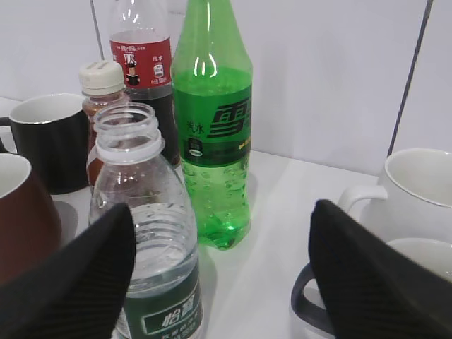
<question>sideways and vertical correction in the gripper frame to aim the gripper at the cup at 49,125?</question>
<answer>Left by 17 cm / down by 5 cm.</answer>
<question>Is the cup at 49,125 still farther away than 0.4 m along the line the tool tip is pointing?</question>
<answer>No.</answer>
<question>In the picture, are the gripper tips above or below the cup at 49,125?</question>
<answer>Below.</answer>
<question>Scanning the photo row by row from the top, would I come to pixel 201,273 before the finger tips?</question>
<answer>No.</answer>
